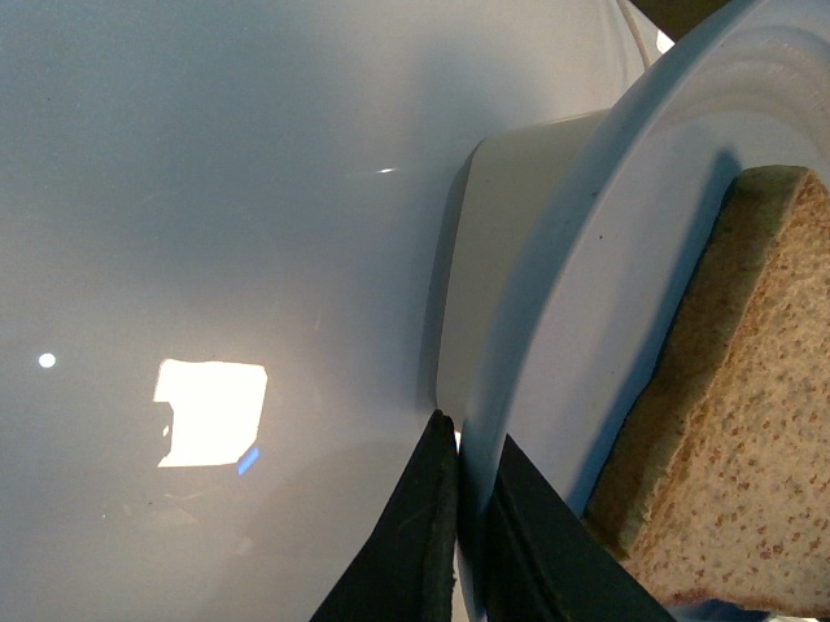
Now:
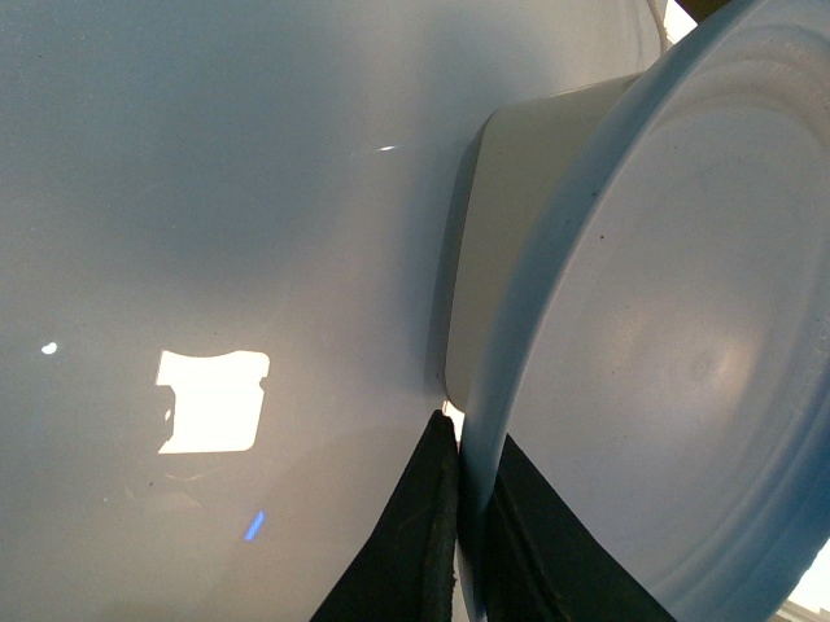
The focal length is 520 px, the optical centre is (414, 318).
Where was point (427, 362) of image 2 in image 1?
[419, 378]
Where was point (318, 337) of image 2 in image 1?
[313, 354]
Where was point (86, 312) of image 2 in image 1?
[89, 330]
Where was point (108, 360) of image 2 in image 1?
[109, 377]
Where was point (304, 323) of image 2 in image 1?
[300, 340]
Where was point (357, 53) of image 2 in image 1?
[353, 82]
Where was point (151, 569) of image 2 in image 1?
[147, 585]
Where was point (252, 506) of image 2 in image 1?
[247, 521]
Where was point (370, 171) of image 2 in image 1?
[364, 194]
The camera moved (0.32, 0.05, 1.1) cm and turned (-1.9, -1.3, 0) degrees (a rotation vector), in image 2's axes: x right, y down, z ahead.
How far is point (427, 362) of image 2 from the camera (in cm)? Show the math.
In image 1: (419, 378)
Lens distortion: small
With the camera's turn undone = (419, 378) rotated by (1.9, 1.3, 0) degrees = (431, 361)
Shift in x = 431 - 427 = 4 px, too small to triangulate
Depth by eye ≈ 39.9 cm
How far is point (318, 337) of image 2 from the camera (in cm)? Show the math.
In image 1: (313, 354)
Lens distortion: small
With the camera's turn undone = (313, 354) rotated by (1.9, 1.3, 0) degrees = (325, 337)
Shift in x = 325 - 318 = 7 px, too small to triangulate
Depth by eye ≈ 34.6 cm
